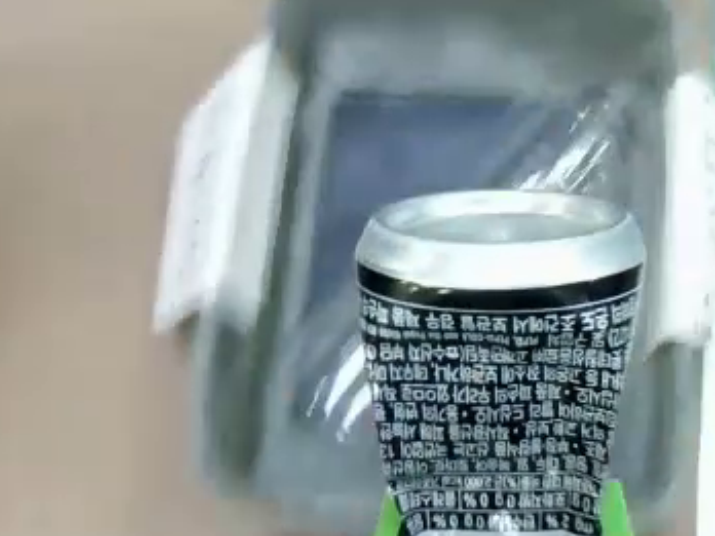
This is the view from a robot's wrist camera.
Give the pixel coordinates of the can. (498, 456)
